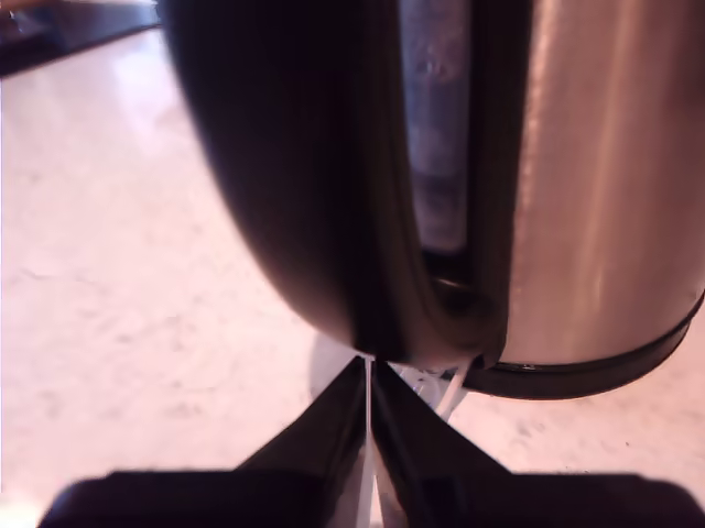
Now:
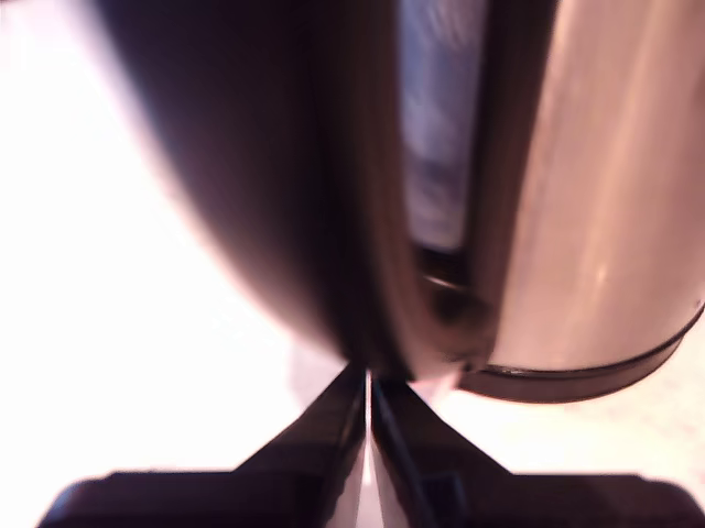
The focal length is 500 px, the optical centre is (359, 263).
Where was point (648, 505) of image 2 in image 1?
on the gripper
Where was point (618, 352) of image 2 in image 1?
[619, 343]
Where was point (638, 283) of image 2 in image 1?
[627, 271]
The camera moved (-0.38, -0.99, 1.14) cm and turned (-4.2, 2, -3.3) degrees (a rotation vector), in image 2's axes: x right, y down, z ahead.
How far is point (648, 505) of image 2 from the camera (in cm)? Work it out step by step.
In image 1: it moves with the camera, so can't triangulate
Estimated depth ≈ 5.3 cm
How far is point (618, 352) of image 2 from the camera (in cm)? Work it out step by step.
In image 1: (619, 343)
Lens distortion: small
Corrected for the turn = (619, 343) rotated by (4.2, -2, 3.3) degrees = (591, 319)
Parallax in y = 319 − 352 = -33 px
Pixels from centre = 319 − 263 = 56 px
Depth = (focal length × move down − pixels from centre × move ahead) / parallax = (500 × (-0.99) − 56 × 1.14) / (-33) = (-495 − 63.84) / (-33) = -558.84 / (-33) = 16.9 cm
